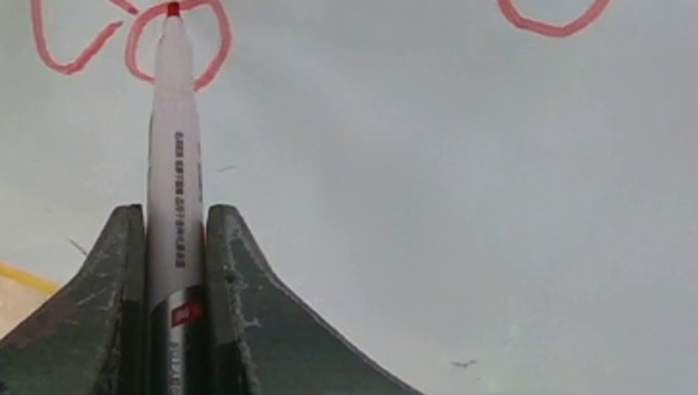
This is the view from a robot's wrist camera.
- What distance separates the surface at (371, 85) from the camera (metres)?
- 0.205 m
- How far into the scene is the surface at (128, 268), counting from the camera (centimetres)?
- 10.0 cm
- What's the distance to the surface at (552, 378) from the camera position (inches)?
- 11.5 in
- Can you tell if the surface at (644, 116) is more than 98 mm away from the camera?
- yes
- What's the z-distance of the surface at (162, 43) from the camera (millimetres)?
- 177 mm
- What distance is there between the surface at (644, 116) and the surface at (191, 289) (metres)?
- 0.137 m
